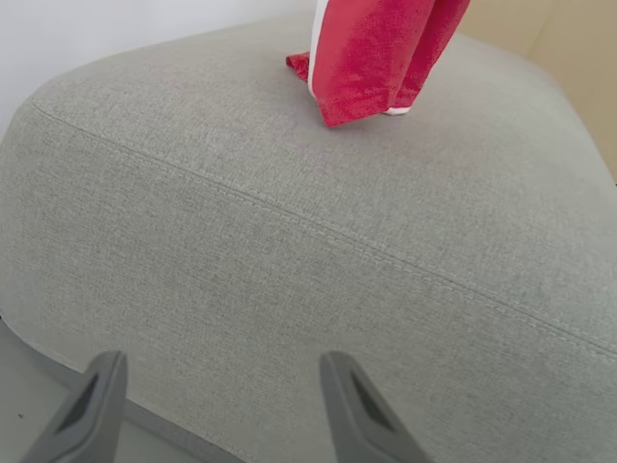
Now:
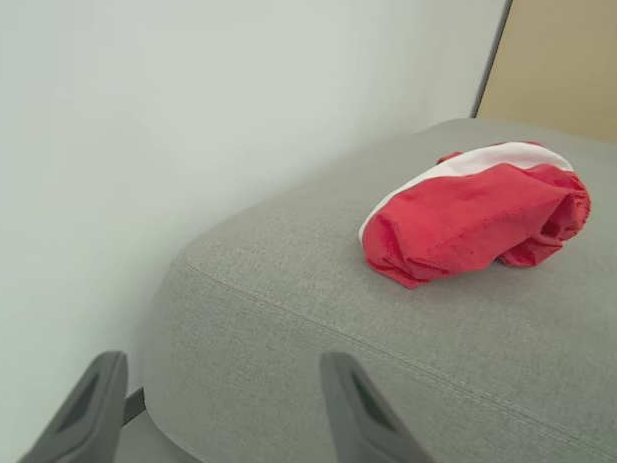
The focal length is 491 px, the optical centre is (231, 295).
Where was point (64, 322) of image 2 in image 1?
out of view
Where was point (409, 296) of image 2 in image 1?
[319, 149]
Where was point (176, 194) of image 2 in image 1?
[22, 32]
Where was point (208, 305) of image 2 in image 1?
[66, 162]
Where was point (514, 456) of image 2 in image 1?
[437, 327]
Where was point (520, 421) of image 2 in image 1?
[446, 287]
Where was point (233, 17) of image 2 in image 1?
out of view
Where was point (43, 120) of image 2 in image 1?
out of view
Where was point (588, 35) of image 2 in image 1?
out of view
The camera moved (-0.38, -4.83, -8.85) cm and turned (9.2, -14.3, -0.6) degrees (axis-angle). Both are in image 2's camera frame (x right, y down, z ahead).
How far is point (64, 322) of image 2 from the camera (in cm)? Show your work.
Same point in image 1: out of view, so can't triangulate
Estimated depth ≈ 56.7 cm
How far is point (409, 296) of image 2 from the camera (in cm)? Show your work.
Same point in image 1: (319, 149)
Lens distortion: small
With the camera's turn undone = (319, 149) rotated by (-9.2, 14.3, 0.6) degrees = (450, 225)
Disparity in y = 225 − 296 = -71 px
Pixels from centre = 225 − 295 = -70 px
Depth = (focal length × move down − pixels from centre × move ahead) / disparity = (491 × (-4.83) − (-70) × (-8.85)) / (-71) = (-2371.53 − 619.5) / (-71) = -2991.03 / (-71) = 42.1 cm
